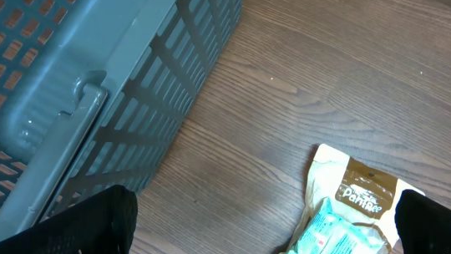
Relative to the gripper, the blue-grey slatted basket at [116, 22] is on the left.
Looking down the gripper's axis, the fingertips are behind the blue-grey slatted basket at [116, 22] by 14.3 inches.
